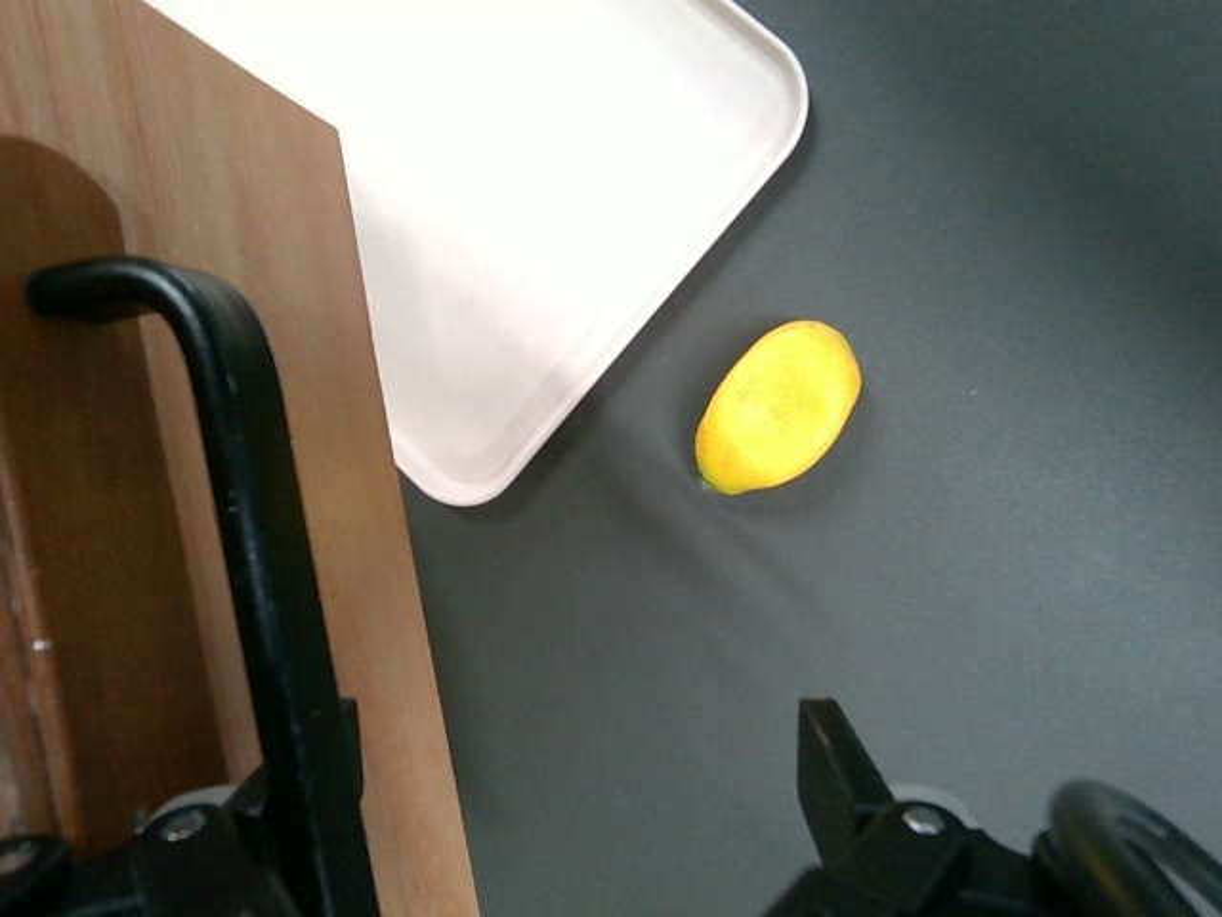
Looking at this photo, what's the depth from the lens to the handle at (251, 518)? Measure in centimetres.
That's 10.8 cm.
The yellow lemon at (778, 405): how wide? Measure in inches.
The yellow lemon at (778, 405): about 2.1 in.
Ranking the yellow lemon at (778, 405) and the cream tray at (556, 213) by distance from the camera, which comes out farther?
The more distant is the cream tray.
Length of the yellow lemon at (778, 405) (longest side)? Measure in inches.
I make the yellow lemon at (778, 405) about 3.4 in.
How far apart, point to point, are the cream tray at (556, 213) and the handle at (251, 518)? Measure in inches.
Roughly 11.1 in in a straight line.
